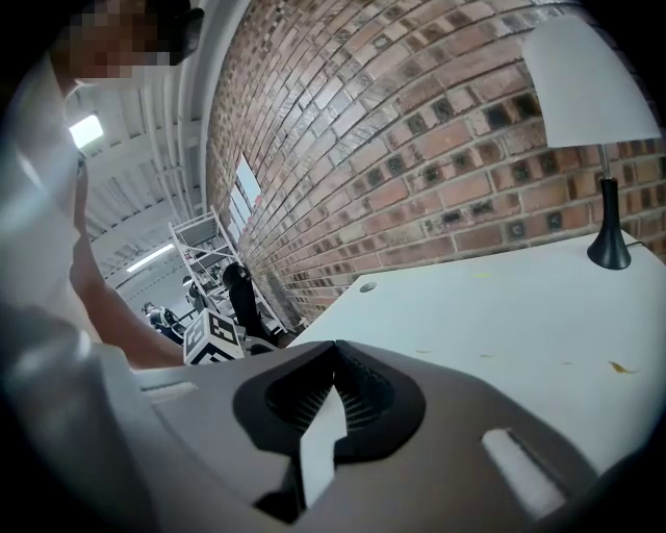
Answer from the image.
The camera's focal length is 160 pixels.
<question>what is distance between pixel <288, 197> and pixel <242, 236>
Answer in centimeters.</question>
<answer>103.8</answer>
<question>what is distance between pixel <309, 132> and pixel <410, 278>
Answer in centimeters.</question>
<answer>57.7</answer>
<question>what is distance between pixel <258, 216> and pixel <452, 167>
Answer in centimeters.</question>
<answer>106.6</answer>
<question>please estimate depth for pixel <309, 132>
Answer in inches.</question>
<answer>17.6</answer>
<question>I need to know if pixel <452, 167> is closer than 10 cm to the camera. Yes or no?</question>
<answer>No</answer>
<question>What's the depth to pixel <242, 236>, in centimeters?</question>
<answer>145.2</answer>
